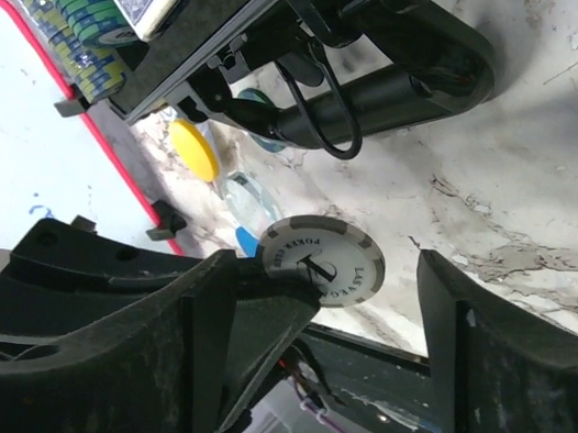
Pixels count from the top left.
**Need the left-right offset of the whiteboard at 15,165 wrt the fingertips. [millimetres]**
left by 304 mm

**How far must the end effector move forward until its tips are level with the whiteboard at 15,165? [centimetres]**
23 cm

